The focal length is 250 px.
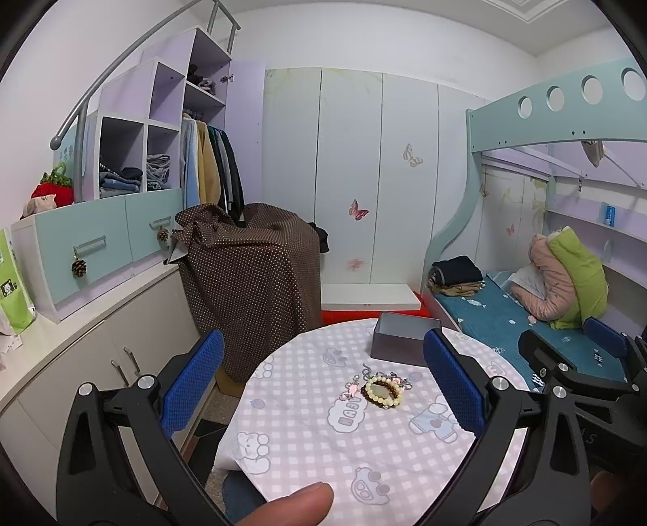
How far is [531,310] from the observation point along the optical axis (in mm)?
1070

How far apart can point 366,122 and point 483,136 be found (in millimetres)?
754

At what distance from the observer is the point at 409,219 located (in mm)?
1545

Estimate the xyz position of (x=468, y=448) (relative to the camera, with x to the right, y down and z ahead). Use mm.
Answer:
(219, 286, 246)

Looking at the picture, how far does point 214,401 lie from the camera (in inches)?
41.83

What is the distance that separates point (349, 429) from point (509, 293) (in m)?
1.58

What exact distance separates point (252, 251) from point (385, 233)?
0.99m

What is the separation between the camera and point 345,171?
147.6cm

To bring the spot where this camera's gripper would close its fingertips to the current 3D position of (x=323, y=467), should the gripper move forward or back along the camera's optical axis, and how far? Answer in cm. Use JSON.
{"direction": "forward", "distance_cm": 12.0}

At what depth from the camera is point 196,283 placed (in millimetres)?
913

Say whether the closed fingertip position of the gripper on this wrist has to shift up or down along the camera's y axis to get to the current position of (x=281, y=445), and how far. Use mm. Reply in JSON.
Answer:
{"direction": "down", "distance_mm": 236}

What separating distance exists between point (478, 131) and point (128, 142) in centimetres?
187.8

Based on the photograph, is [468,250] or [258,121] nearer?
[258,121]

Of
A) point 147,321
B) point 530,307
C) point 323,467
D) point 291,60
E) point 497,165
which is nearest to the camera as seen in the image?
point 323,467

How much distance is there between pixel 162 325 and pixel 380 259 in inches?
52.61

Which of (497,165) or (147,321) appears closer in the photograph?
(147,321)

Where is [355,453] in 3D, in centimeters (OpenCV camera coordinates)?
(4.5, 27.6, 27.3)

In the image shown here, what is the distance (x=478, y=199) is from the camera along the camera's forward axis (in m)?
1.46

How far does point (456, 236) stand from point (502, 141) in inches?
29.08

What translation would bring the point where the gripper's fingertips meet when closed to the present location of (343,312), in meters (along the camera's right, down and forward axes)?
(0.111, 0.264, 1.255)

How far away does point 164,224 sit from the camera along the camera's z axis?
0.86m

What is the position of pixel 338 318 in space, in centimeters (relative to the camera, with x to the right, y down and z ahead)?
(8.1, 33.2, 138.6)

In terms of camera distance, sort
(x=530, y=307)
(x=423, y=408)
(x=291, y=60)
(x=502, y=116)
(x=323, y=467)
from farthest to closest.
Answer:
(x=291, y=60) > (x=530, y=307) > (x=502, y=116) > (x=423, y=408) > (x=323, y=467)

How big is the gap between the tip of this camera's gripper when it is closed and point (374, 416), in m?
0.32

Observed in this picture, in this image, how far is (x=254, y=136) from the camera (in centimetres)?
135.9

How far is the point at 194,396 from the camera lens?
0.245ft

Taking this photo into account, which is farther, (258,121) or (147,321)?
(258,121)
